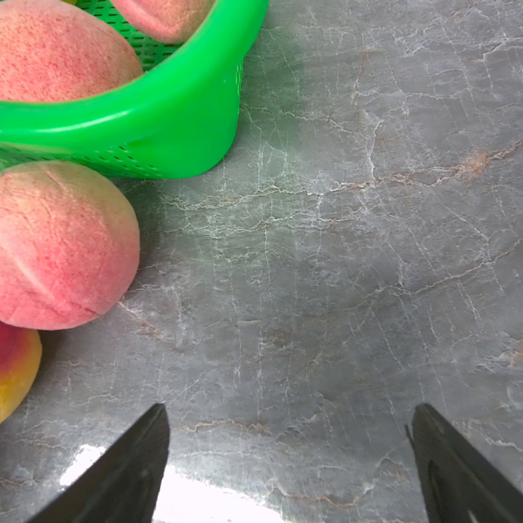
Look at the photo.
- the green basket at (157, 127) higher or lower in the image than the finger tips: higher
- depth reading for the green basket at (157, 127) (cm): 10.0
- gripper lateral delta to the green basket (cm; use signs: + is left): +4.5
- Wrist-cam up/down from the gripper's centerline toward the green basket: up
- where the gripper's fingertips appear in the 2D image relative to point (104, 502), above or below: above
